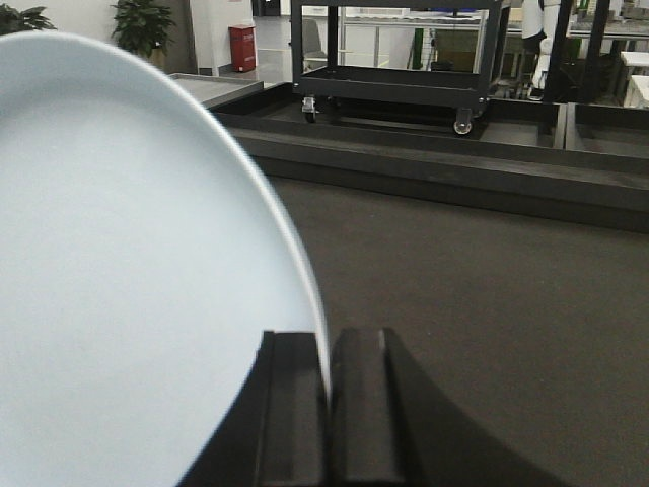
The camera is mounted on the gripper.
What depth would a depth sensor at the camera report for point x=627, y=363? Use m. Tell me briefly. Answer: Maybe 0.56 m.
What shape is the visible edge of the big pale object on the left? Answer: Smoothly curved, like an arc
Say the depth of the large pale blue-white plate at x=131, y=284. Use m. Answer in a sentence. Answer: It's 0.16 m away.
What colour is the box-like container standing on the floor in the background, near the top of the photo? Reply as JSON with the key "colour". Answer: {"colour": "red"}
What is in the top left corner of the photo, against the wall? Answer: A green leafy plant
